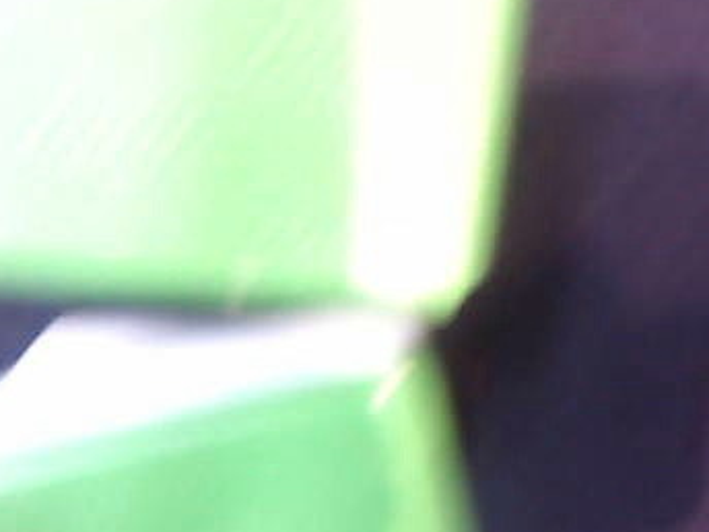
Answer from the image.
Q: The spot at (110,95) closer than the spot at (685,192)?
A: Yes
Q: Give me the range from the camera to the spot at (324,250). In inches, please.
A: 3.0 in, roughly.
Q: how far apart the spot at (324,250) and the spot at (110,95)
In inches, please.
A: Straight line: 0.8 in.
